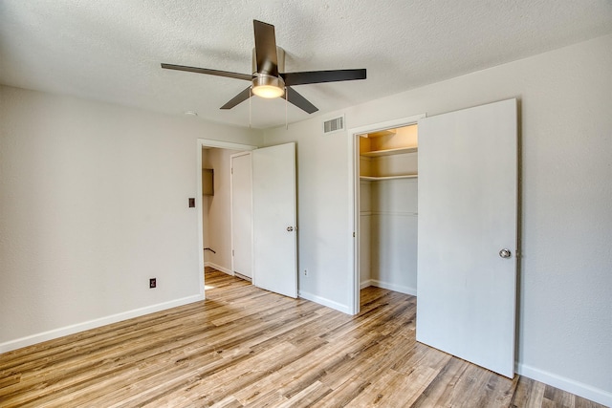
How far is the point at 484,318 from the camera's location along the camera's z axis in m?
2.27

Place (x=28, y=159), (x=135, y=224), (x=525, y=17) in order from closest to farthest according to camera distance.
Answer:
(x=525, y=17)
(x=28, y=159)
(x=135, y=224)

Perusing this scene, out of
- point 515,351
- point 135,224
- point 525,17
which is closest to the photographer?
point 525,17

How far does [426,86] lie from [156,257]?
135 inches

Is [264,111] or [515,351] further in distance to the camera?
[264,111]

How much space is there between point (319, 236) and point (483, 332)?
1938 mm

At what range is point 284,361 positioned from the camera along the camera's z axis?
237 cm

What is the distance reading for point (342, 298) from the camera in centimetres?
339

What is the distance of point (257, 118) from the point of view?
3668mm

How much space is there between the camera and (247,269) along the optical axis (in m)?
4.70

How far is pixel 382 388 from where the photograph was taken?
6.69 ft

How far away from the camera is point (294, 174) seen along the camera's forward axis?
12.4 ft

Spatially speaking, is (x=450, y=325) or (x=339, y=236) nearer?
(x=450, y=325)

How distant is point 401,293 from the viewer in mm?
4016

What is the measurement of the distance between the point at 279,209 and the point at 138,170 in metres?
1.75

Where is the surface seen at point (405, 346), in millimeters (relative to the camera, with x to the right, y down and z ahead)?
(904, 1289, 2605)

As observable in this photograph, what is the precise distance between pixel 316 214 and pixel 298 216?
324 millimetres

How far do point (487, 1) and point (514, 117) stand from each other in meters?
0.91

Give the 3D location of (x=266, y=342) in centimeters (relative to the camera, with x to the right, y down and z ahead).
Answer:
(-37, 129, 269)

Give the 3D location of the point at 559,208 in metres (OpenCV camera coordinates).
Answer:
(1.78, 0.03, 2.02)

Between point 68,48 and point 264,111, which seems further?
point 264,111

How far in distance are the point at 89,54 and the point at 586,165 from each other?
351cm

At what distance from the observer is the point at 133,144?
323 centimetres
